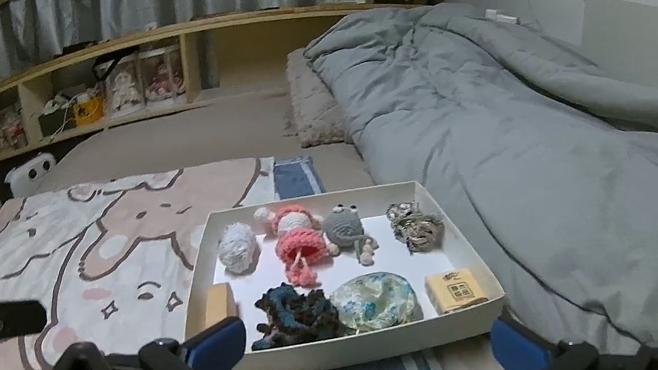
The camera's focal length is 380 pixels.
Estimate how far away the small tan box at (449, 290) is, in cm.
42.5
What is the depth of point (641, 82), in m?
0.654
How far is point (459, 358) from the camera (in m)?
0.371
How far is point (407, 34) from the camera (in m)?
0.933
